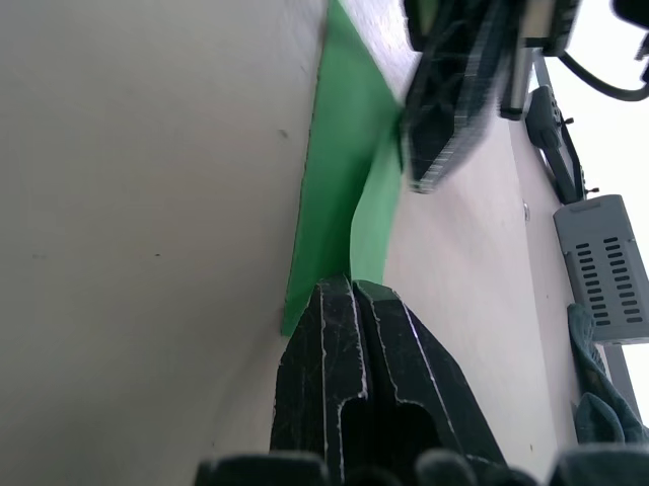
Query: Estimate the distance from the camera to the surface at 145,256.
Result: about 8.2 centimetres
Query: Checking: how far is the surface at 284,423 from my camera right now?
Result: about 5.8 centimetres
Query: What's the camera's distance to the surface at 397,312?
Result: about 7.3 centimetres
Query: depth of the surface at 595,418
Result: about 32.3 centimetres
Query: The surface at 422,160: less than 20 centimetres from camera? True or false?
Result: true
